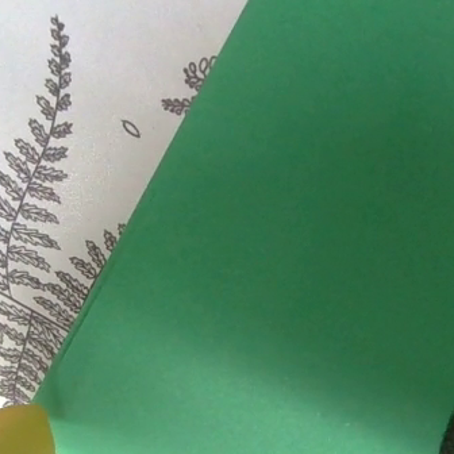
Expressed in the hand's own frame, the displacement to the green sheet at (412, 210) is 2.1 centimetres right, 4.1 centimetres up and 0.1 centimetres forward.
